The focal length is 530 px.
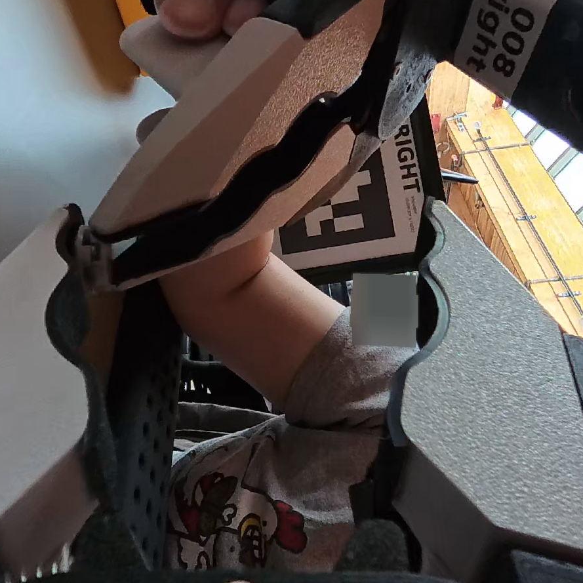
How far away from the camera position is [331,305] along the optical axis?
0.454 meters

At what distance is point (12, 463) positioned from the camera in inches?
2.67

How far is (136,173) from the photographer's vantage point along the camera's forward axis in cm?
11.2

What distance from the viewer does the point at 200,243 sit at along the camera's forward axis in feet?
0.440

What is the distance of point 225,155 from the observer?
0.118 meters

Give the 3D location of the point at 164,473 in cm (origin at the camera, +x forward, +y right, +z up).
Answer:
(38.4, -9.3, -12.7)

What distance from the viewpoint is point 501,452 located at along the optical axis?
0.240ft

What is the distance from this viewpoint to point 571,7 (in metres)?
0.164

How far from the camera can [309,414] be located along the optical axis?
437 millimetres

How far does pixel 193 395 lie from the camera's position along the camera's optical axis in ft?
4.401
